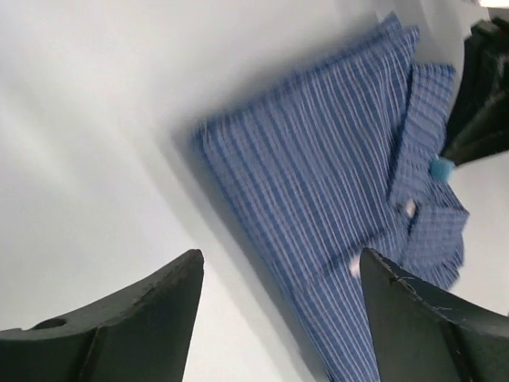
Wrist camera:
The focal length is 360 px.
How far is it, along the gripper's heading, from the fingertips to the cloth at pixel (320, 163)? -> 10.0 cm
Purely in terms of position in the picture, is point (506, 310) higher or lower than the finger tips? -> lower
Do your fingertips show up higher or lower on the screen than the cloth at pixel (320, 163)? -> lower
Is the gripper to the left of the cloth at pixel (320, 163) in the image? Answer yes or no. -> yes
